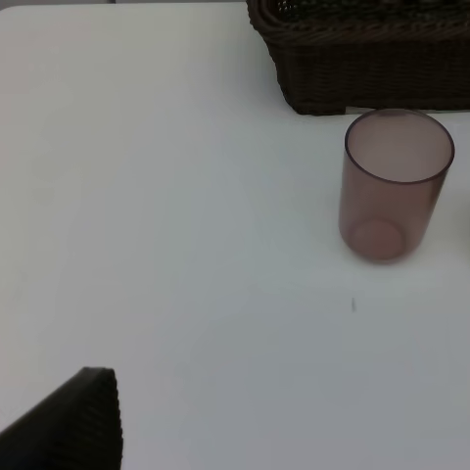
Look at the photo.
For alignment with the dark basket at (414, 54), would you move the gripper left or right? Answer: Confirmed: right.
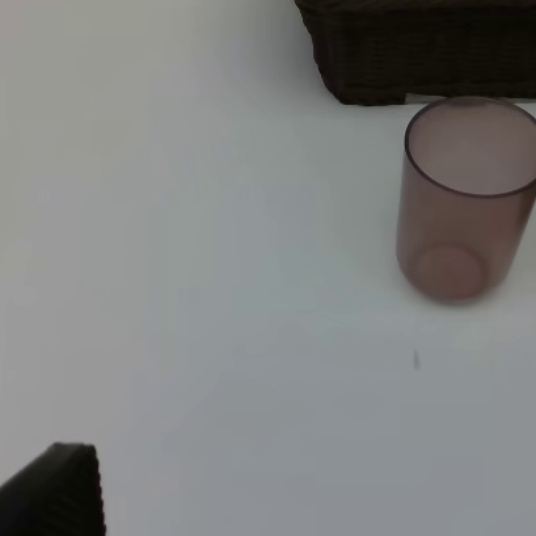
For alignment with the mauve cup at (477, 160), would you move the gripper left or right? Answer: Confirmed: right.
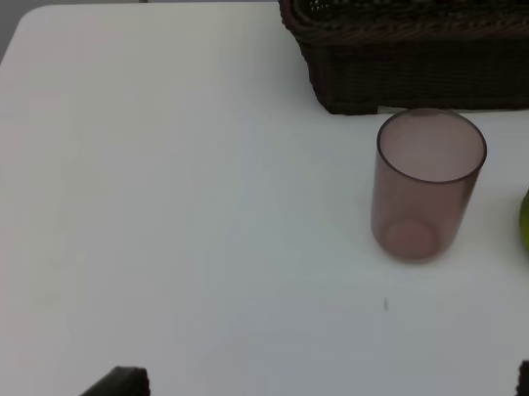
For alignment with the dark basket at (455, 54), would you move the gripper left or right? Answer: Confirmed: right.
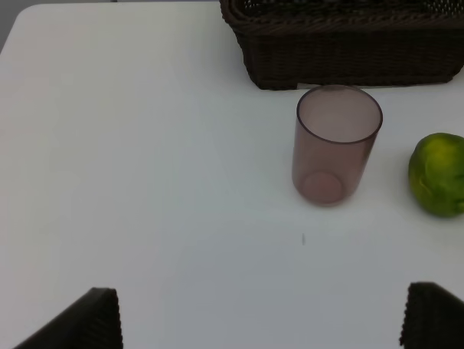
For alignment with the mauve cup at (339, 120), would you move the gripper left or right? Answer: Confirmed: right.
